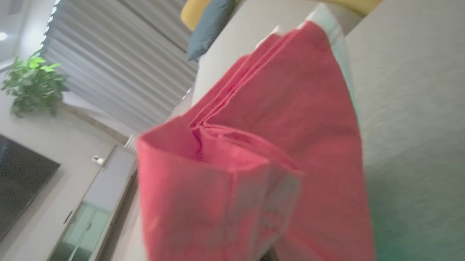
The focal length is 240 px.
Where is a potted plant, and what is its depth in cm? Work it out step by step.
Position in the image: (34, 82)
Edges: (20, 117), (46, 65)
Size in pixels = sqrt((46 - 20)^2 + (117 - 65)^2) = 58 px
True size ≈ 73.7 cm
Distance from the camera = focal length * true size / size in pixels = 240 * 73.7 / 58 = 305.0 cm
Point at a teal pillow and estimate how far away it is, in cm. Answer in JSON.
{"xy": [218, 9], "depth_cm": 143.2}
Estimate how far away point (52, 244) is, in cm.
221.0
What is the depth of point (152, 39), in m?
3.341
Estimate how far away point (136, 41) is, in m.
3.355
